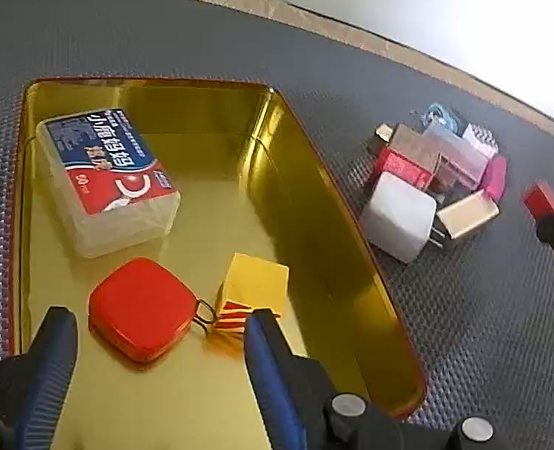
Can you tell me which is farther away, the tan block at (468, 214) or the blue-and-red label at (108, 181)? the tan block
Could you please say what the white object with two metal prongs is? It looks like a plug-in power charger.
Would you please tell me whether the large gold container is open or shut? The gold container is open, with its contents in view.
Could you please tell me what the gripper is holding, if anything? Nothing, it appears empty.
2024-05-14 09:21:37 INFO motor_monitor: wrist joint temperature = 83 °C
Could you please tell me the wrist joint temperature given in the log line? The log line gives a wrist joint temperature of 83 °C.
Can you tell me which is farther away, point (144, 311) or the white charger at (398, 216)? the white charger at (398, 216)
